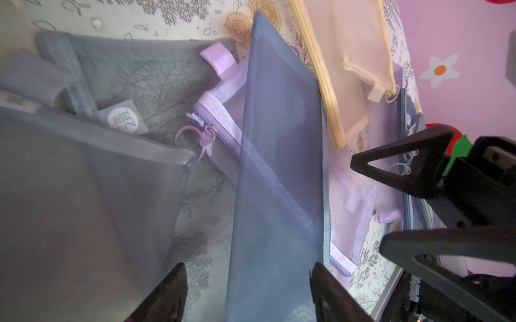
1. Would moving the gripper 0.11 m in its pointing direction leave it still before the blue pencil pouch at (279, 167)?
no
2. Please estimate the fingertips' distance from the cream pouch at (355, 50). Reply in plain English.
Straight-line range from the fingertips to the cream pouch at (355, 50): 0.25 m.
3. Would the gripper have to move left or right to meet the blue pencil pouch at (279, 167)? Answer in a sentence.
From the hand's current position, the blue pencil pouch at (279, 167) is to the right.
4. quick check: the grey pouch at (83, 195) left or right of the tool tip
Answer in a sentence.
To line up with the grey pouch at (83, 195), the gripper must shift left.
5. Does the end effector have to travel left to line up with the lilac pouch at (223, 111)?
yes
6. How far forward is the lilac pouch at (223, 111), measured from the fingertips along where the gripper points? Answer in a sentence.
The gripper's remaining advance to be level with the lilac pouch at (223, 111) is 0.06 m.
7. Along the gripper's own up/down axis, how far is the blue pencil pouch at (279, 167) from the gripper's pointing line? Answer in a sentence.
The gripper's vertical error to the blue pencil pouch at (279, 167), expressed in its own frame, is 0.02 m up.
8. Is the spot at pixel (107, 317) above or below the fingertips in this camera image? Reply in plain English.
The spot at pixel (107, 317) appears below the fingertips in the camera image.
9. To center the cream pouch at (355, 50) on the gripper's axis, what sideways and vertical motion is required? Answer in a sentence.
The alignment correction needed for the cream pouch at (355, 50) in the end effector's frame is 0.12 m right and 0.11 m up.
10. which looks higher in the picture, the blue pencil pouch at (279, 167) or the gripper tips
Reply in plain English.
The blue pencil pouch at (279, 167) is higher in the picture.
